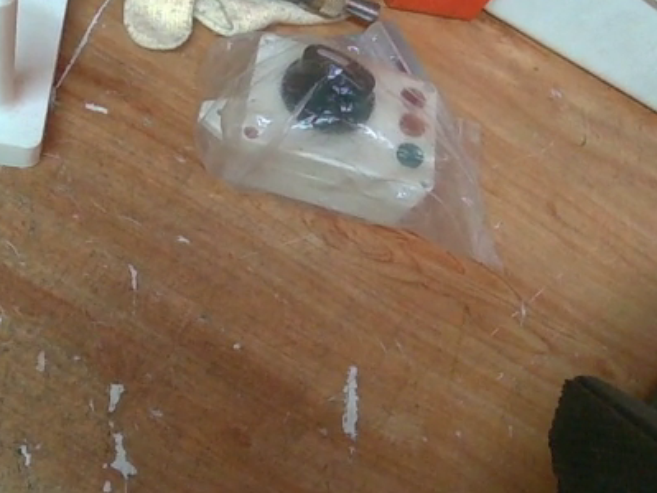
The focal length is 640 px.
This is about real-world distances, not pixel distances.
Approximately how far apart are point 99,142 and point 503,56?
0.832 ft

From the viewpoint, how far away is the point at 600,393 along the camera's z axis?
91 mm

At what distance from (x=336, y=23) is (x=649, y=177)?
0.210m

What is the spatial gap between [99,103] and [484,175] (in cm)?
19.7

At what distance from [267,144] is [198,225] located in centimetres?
4.4

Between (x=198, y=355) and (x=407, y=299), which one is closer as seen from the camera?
(x=198, y=355)

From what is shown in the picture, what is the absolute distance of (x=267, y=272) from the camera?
26.2 cm

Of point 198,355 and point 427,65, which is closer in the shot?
point 198,355

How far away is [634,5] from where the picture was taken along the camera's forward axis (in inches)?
14.50

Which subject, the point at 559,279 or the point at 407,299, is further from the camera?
the point at 559,279

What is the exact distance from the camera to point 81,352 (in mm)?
217

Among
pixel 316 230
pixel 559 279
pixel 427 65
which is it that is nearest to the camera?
pixel 316 230

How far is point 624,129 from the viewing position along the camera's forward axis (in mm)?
411

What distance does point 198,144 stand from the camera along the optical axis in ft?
0.883

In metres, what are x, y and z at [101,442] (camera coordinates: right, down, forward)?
(-0.075, 0.065, 0.209)

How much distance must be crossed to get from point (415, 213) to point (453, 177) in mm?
21

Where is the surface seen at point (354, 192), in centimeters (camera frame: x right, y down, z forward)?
(1.0, -2.3, 26.6)

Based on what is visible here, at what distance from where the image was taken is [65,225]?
232 millimetres

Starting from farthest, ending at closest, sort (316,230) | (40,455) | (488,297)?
(488,297)
(316,230)
(40,455)

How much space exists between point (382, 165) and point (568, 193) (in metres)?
0.150

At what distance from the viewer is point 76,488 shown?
20.1cm

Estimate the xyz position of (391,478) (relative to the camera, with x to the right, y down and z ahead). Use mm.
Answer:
(22, 86, 250)

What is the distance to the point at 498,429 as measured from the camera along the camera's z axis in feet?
0.920
